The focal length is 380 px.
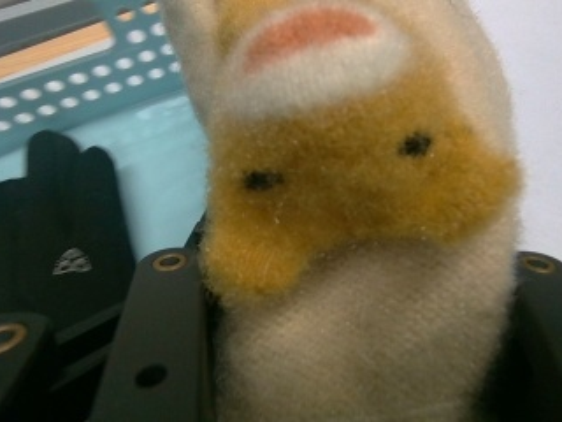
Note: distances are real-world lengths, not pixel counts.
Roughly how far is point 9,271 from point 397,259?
0.211 meters

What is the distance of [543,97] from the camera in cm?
26.3

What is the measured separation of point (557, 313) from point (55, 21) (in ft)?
0.850

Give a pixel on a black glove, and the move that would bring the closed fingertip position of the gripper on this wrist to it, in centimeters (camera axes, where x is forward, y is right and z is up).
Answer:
(48,238), offset (10.2, -13.5, -1.9)

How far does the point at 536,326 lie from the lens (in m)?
0.060

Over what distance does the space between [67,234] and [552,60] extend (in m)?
0.351

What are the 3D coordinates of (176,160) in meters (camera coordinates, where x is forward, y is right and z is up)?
(0.262, -0.070, 0.034)

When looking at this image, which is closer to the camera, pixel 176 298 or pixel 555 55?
pixel 176 298

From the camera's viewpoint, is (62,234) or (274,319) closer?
(274,319)

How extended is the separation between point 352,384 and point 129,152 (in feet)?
0.793

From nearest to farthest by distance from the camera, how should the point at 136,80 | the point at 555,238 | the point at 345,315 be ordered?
the point at 345,315 < the point at 555,238 < the point at 136,80

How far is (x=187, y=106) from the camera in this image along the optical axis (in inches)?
10.89

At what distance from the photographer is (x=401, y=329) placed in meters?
0.062

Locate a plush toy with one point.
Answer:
(357,220)

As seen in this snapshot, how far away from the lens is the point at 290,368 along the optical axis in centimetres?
6.4

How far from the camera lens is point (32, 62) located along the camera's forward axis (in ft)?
0.975

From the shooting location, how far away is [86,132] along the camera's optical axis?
27.2 centimetres

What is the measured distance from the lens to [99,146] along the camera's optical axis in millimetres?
245

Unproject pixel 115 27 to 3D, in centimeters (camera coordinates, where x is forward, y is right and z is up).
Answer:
(23.0, -9.7, 10.8)
